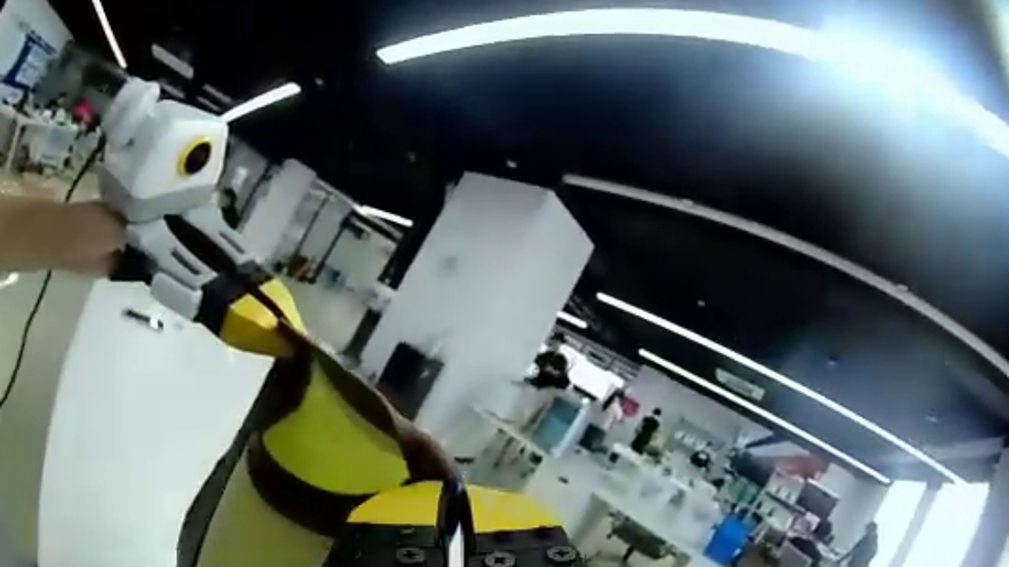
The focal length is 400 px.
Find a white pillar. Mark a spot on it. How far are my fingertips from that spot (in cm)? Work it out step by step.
Where the fingertips would meet: pixel (489, 473), depth ≈ 12.8 cm
White pillar: pixel (495, 271), depth ≈ 318.1 cm
Ahead = object depth - fingertip depth = 318.1 - 12.8 = 305.3 cm
Right of the fingertips ≈ 30.0 cm
Down from the fingertips ≈ -37.8 cm
Distance = sqrt(ahead^2 + right^2 + down^2) = sqrt(305.3^2 + 30.0^2 + (-37.8)^2) = 309.1 cm
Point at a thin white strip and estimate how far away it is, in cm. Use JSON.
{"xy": [671, 367], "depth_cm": 571.0}
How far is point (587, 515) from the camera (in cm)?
227.9
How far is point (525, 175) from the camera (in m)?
3.466
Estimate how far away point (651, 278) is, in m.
3.969
